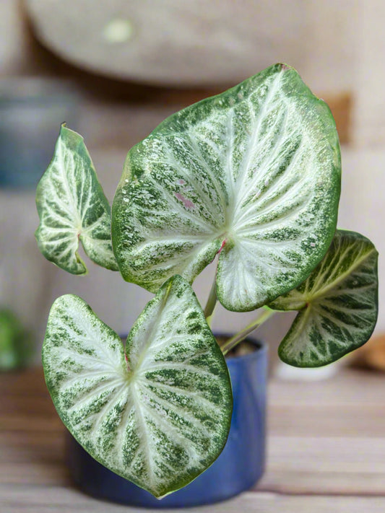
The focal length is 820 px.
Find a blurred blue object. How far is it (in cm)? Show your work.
Position in the image: (220, 472)
Endpoints: (96, 496), (265, 414)
Size in pixels = sqrt((265 - 96)^2 + (496 - 414)^2) = 188 px
Physical size: about 13.1 cm
Depth = focal length * physical size / size in pixels = 820 * 13.1 / 188 = 57.1 cm
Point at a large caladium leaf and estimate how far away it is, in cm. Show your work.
Position in the image: (233, 192)
Endpoints: (125, 278), (331, 114)
Size in pixels = sqrt((331 - 125)^2 + (278 - 114)^2) = 263 px
Physical size: about 13.9 cm
Depth = focal length * physical size / size in pixels = 820 * 13.9 / 263 = 43.3 cm
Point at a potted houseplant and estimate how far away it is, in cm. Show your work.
Position in the image: (166, 241)
Endpoints: (94, 457), (303, 86)
Size in pixels = sqrt((303 - 94)^2 + (457 - 86)^2) = 426 px
Physical size: about 22.8 cm
Depth = focal length * physical size / size in pixels = 820 * 22.8 / 426 = 43.9 cm
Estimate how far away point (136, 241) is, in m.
0.43
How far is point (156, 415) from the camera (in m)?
0.44
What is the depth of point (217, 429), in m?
0.42
